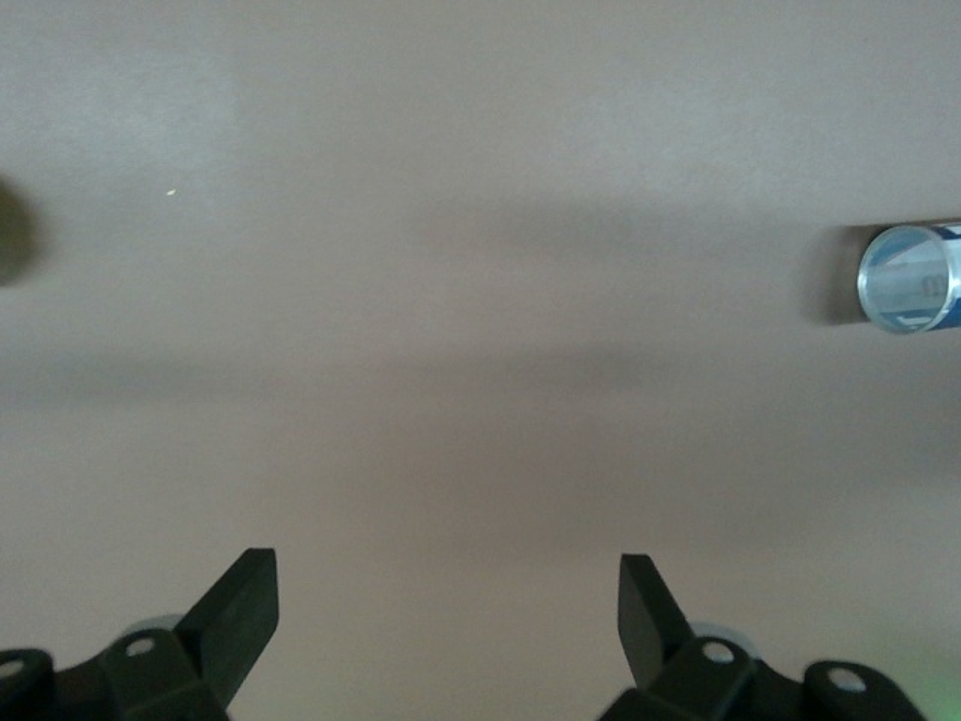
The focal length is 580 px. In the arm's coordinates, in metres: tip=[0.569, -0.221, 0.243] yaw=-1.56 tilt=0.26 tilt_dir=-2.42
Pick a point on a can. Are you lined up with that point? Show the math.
Can: at (909, 274)
Spot straight below the gripper: (407, 357)
Error right in the picture ≈ 0.373 m
Error up in the picture ≈ 0.045 m
Picture right, in the arm's axes = (cos(yaw), sin(yaw)) = (cos(-1.56), sin(-1.56)) = (0.011, -1.000)
Picture up, in the arm's axes = (-sin(yaw), cos(yaw)) = (1.000, 0.011)
Move = error right × picture right + error up × picture up = 0.373 × (0.011, -1.000) + 0.045 × (1.000, 0.011) = (0.049, -0.373) m
Target = tip + move = (0.569, -0.221) + (0.049, -0.373) = (0.618, -0.594) m
Length of the move = √(0.049² + (-0.373)²) = 0.376 m
Lined up (within 0.02 m)? 0.376 ≥ 0.02, so no
